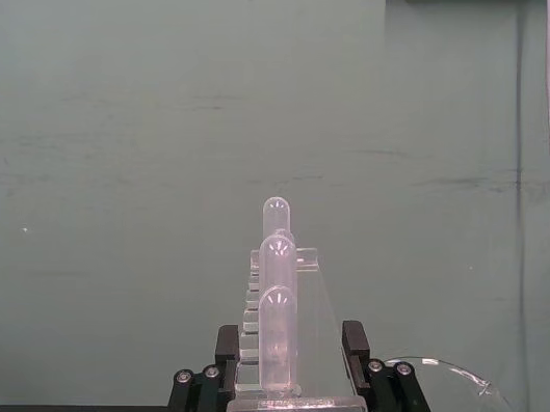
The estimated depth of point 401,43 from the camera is 25.5 in.
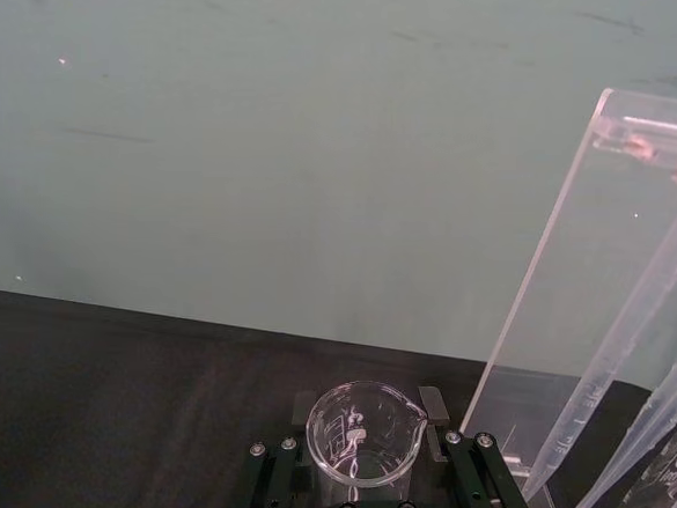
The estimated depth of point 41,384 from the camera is 9.6 in.
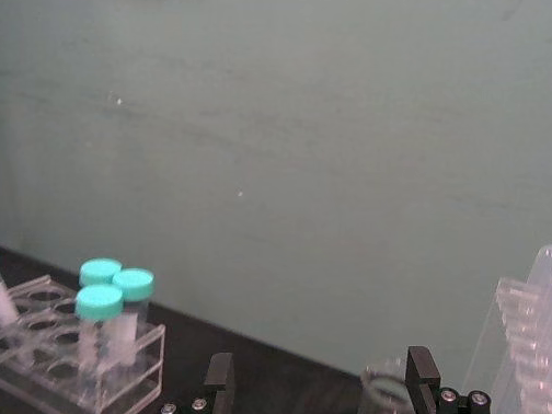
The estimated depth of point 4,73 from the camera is 42.1 in.
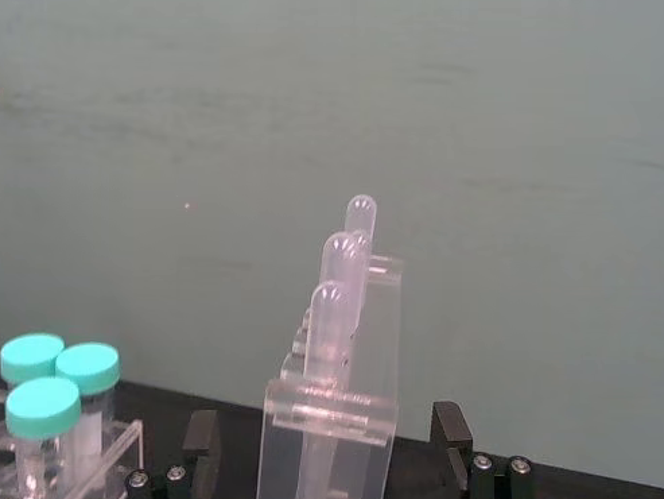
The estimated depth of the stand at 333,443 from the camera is 7.4 in.
